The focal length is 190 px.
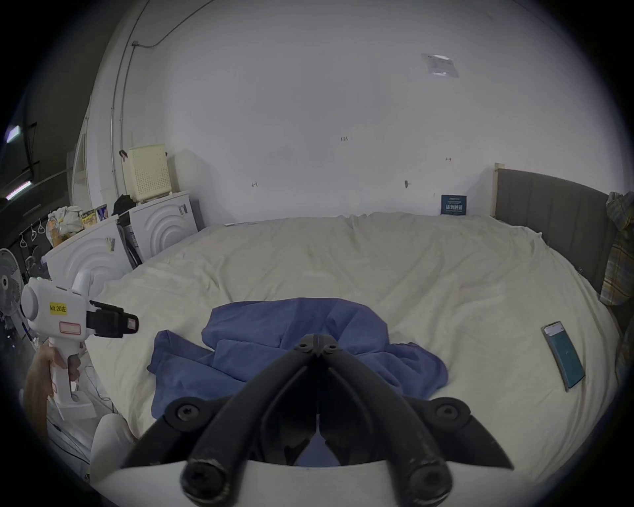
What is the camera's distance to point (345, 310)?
0.313 meters

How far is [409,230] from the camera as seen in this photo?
2.295 feet

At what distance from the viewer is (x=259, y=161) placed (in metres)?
1.127

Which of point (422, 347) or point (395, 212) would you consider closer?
point (422, 347)

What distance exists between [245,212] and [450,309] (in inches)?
53.20

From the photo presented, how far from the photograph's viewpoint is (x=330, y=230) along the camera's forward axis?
2.670 feet

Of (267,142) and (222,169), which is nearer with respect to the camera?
(267,142)

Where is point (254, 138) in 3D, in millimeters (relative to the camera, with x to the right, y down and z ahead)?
(-419, -775, 1063)

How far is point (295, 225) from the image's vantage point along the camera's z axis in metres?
0.955

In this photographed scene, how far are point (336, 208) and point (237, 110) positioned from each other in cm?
101.3

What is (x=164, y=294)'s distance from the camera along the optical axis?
462mm

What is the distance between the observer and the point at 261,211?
1274mm

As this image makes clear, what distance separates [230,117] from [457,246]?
60.48 inches

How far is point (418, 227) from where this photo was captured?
723mm

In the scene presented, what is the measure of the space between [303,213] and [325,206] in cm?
15.7

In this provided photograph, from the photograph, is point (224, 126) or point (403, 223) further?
point (224, 126)

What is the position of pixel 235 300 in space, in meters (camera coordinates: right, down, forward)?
(-0.197, 0.114, 0.419)

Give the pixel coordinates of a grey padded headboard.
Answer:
(548,219)
